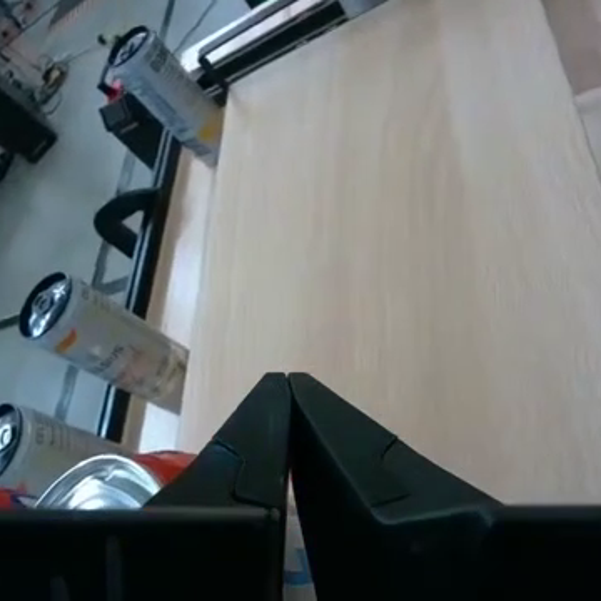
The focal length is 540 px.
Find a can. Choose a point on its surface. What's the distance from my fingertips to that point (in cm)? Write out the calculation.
Where the fingertips would meet: pixel (290, 399), depth ~ 11.0 cm
Can: pixel (75, 323), depth ~ 37.7 cm
Forward = object depth - fingertip depth = 37.7 - 11.0 = 26.7 cm
Right of the fingertips ~ -12.5 cm
Down from the fingertips ~ -0.7 cm
Straight-line distance = sqrt(forward**2 + right**2 + down**2) = sqrt(26.7**2 + (-12.5)**2 + (-0.7)**2) = 29.5 cm
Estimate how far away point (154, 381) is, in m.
0.439
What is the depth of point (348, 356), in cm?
23.0
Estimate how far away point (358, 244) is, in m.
0.257
